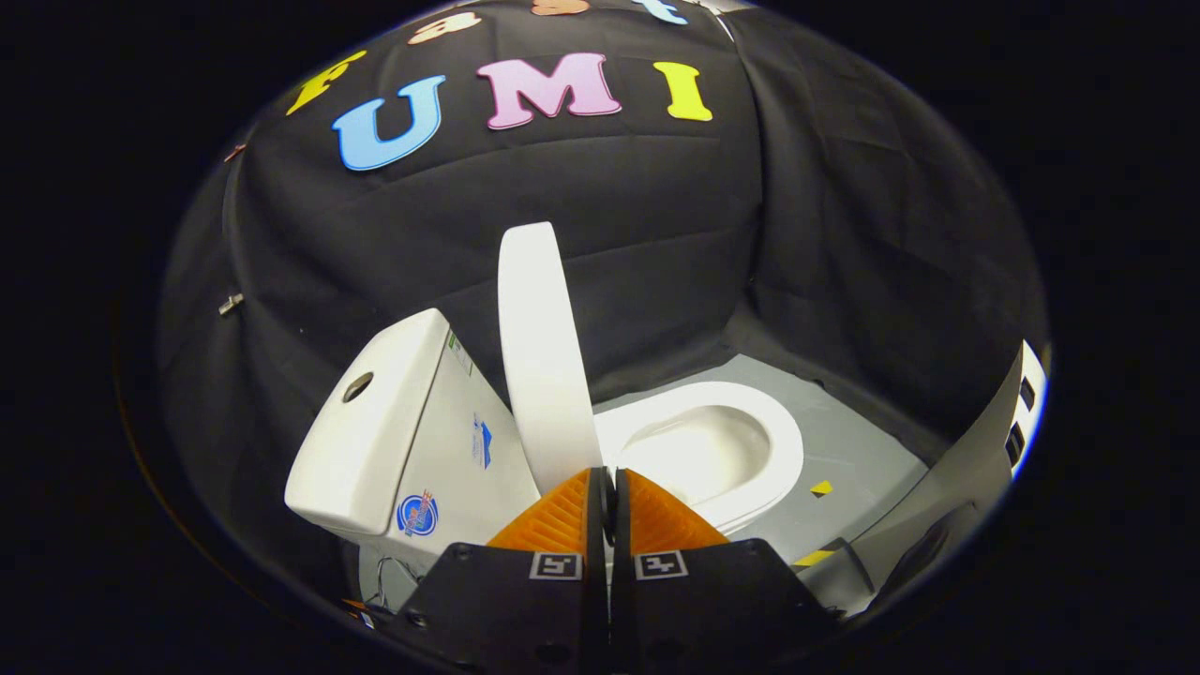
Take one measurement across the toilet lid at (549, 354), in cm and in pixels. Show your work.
Real size ≈ 3.4 cm
Edge pixels: (504, 364), (579, 349)
Size in the image = √((579 − 504)² + (364 − 349)²) = 76 px
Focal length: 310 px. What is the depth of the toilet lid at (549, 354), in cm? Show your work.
Distance = focal length × real size ÷ size in the image = 310 × 3.4 ÷ 76 = 13.9 cm
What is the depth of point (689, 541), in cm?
7.6
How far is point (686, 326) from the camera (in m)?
1.095
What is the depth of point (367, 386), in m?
0.241
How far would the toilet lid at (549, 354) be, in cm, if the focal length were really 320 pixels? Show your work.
Distance = focal length × real size ÷ size in the image = 320 × 3.4 ÷ 76 = 14.3 cm
